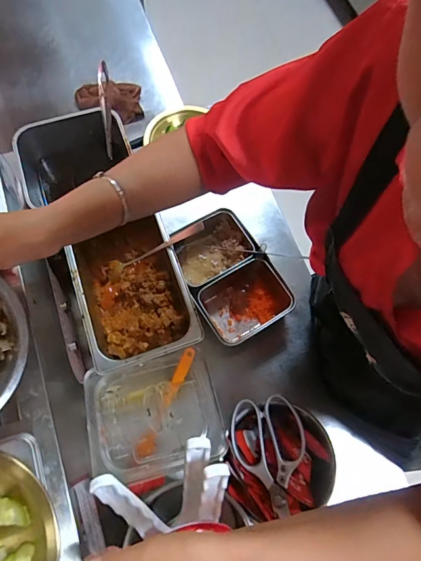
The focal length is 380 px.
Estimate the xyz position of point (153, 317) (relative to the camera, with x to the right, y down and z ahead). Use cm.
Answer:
(-9.0, 5.9, 60.3)

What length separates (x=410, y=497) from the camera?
34.0 cm

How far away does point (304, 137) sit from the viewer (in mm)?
325

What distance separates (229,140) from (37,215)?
0.200 m

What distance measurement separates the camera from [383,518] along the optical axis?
328mm

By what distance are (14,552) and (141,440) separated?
17.4cm

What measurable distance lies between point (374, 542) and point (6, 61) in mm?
1182

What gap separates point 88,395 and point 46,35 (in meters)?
0.896

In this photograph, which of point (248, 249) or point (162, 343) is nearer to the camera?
point (162, 343)

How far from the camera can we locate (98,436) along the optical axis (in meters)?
0.499

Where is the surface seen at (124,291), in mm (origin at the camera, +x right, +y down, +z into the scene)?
(-140, 19, 620)

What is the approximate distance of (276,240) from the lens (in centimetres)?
71.9

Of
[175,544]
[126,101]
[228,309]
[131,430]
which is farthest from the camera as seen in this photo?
[126,101]

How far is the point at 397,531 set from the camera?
319 millimetres

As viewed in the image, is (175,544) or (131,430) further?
(131,430)

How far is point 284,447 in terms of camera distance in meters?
0.511

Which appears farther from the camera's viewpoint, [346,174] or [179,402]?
[179,402]

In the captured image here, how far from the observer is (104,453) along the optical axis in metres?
0.487

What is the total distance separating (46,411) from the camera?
0.399 meters

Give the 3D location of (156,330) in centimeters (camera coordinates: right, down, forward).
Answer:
(-8.3, 7.7, 58.3)

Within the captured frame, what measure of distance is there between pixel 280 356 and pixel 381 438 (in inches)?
7.49

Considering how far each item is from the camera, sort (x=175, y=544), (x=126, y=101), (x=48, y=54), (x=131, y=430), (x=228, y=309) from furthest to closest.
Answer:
1. (x=48, y=54)
2. (x=126, y=101)
3. (x=228, y=309)
4. (x=131, y=430)
5. (x=175, y=544)

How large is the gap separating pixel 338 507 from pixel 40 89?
997 millimetres
